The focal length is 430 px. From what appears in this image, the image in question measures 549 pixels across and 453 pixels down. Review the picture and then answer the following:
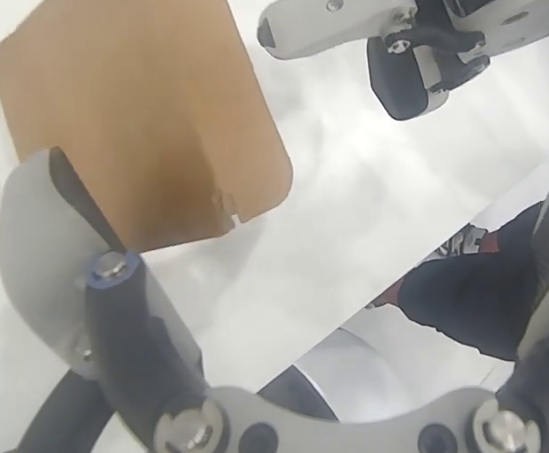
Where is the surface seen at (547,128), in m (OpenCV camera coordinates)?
(0.285, -0.098, 0.393)

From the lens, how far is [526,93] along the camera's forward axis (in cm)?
38.0

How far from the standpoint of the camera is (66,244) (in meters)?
0.087

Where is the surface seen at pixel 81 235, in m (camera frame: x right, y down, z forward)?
(-0.036, 0.001, 0.088)

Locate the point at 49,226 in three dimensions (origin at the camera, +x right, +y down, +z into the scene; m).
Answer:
(-0.041, 0.000, 0.087)

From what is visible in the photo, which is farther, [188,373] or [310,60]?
[310,60]

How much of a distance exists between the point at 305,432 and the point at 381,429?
1.1 centimetres

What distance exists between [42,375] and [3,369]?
0.016m

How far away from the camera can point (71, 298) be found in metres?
0.086

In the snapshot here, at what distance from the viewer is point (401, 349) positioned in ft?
3.728

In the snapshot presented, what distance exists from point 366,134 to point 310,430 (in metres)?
0.262

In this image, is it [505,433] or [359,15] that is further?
[359,15]

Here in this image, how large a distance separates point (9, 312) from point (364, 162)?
8.56 inches

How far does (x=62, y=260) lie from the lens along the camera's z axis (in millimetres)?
86

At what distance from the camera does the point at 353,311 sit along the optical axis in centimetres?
29.8

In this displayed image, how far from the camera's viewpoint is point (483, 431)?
59 millimetres

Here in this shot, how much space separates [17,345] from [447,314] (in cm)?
69.5

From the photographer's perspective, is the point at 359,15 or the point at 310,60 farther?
the point at 310,60

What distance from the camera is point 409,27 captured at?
142 mm

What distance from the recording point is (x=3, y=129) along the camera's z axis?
22.0 centimetres

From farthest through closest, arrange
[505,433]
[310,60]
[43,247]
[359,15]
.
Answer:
[310,60]
[359,15]
[43,247]
[505,433]

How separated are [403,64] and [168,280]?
0.177 m

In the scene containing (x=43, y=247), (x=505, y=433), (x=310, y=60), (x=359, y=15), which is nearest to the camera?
(x=505, y=433)
